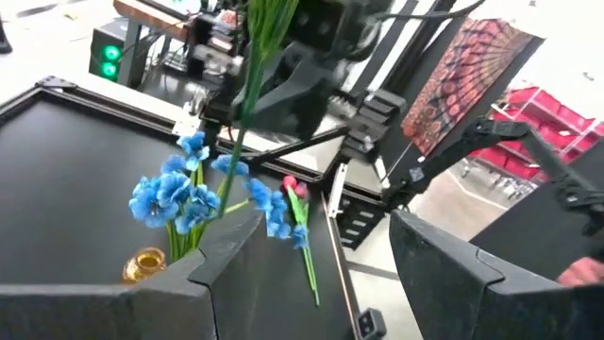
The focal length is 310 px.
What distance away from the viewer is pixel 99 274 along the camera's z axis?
0.454m

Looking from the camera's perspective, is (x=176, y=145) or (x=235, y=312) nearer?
(x=235, y=312)

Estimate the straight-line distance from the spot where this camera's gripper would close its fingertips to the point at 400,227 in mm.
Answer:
25

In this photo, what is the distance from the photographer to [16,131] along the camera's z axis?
583mm

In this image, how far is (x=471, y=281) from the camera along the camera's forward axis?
2.48 inches

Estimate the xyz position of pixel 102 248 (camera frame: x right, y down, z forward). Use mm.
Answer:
(-323, 122, 485)

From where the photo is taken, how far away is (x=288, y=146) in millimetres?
857

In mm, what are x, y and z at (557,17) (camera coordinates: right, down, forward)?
(3007, -1838, 3592)

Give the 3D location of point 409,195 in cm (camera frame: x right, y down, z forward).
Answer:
(33.7, 7.6, 98.1)

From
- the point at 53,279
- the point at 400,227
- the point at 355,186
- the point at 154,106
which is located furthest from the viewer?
the point at 355,186

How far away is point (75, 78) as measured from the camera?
78.1cm

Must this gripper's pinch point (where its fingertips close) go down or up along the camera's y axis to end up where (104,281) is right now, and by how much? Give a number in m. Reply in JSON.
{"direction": "down", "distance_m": 0.143}

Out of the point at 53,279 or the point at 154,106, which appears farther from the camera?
the point at 154,106

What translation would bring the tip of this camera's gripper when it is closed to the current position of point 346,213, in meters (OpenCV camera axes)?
(0.128, 0.115, 0.879)

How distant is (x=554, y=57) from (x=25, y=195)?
5.104 metres

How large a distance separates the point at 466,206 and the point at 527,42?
7.476 feet

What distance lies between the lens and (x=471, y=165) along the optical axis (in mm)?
5079

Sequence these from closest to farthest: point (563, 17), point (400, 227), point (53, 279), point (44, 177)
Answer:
1. point (400, 227)
2. point (53, 279)
3. point (44, 177)
4. point (563, 17)

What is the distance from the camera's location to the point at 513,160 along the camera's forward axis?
4.722 meters

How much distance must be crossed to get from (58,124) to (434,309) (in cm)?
81.1

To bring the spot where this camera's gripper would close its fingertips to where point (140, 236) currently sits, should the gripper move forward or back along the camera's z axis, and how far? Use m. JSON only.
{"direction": "forward", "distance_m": 0.424}

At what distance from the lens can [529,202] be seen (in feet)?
7.634

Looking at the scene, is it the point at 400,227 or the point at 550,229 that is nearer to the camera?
the point at 400,227

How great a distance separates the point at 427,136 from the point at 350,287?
2.702 metres

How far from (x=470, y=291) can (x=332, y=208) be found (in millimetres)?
797

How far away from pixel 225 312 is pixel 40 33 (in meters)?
3.469

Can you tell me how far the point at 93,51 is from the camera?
6.630ft
